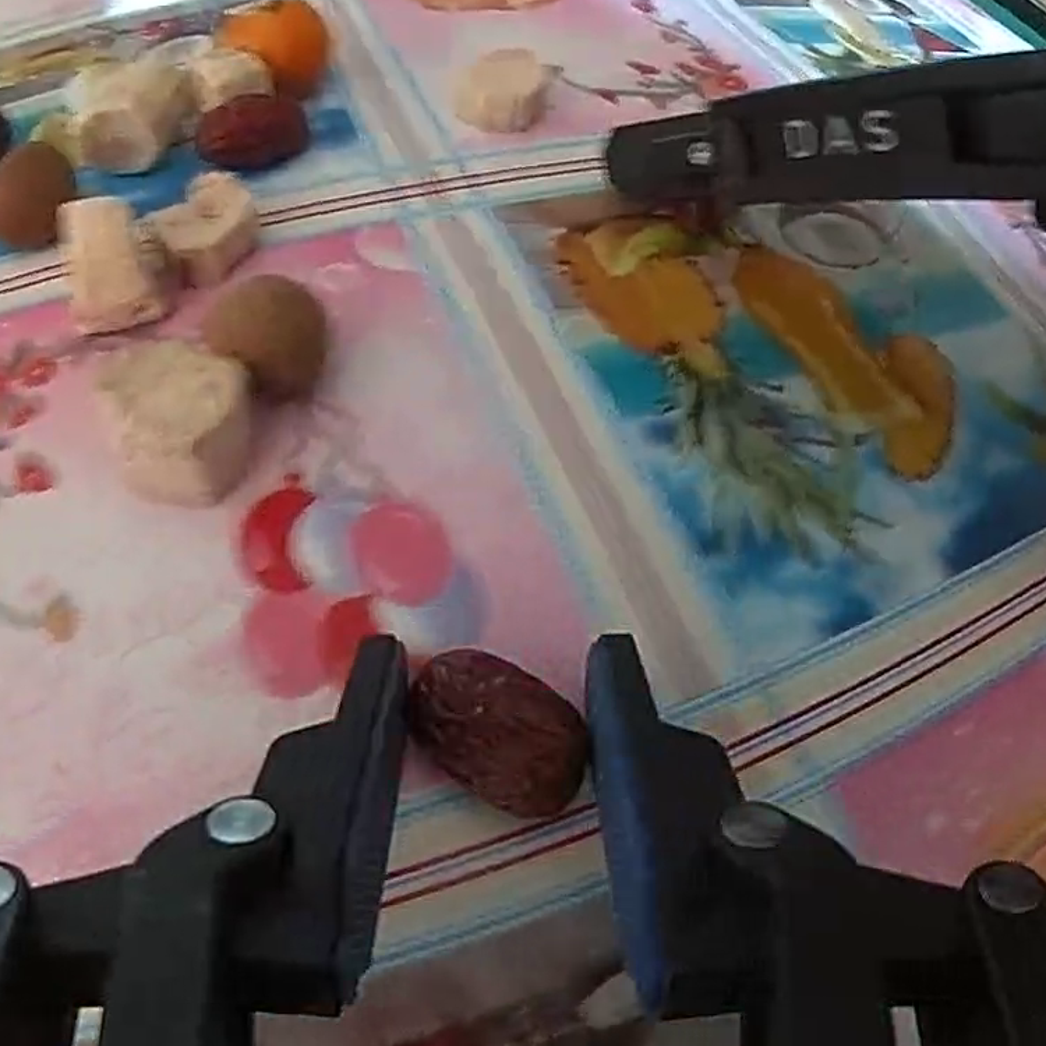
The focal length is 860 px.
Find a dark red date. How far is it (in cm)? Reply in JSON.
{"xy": [499, 748], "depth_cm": 11.0}
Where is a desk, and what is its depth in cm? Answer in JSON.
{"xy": [778, 423], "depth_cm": 16.3}
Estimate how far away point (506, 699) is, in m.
0.113
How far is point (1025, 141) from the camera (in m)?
0.087
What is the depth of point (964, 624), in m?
0.135
